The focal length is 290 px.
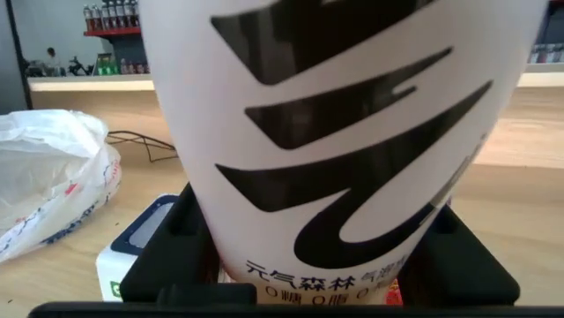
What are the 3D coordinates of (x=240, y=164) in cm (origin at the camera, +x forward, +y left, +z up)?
(5.5, 0.8, -0.1)

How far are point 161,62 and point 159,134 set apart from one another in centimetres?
71.8

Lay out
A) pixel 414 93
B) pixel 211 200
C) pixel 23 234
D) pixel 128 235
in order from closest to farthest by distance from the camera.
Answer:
pixel 414 93 < pixel 211 200 < pixel 128 235 < pixel 23 234

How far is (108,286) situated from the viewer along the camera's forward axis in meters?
0.267

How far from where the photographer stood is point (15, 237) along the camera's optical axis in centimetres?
34.9

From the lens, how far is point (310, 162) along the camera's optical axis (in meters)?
0.052

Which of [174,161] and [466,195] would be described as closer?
[466,195]

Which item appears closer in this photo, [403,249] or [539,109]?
[403,249]

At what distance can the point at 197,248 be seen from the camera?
0.076 metres

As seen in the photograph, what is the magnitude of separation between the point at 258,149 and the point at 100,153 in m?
0.485

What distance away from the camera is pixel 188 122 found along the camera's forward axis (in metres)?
0.055

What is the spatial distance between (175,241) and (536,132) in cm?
58.7

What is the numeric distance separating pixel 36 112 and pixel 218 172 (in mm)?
610

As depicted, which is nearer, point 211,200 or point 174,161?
point 211,200

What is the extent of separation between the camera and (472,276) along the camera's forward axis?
68mm

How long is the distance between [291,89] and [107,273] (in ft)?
0.969

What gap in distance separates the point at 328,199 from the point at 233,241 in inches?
1.14

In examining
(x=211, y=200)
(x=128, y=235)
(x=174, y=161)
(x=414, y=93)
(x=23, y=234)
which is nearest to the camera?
(x=414, y=93)

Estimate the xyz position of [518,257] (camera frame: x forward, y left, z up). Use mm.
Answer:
(315, -262, -107)

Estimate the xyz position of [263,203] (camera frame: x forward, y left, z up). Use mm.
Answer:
(60, 3, -9)

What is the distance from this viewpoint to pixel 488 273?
0.069m

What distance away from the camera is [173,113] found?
0.057 meters

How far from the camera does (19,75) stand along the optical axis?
0.635m
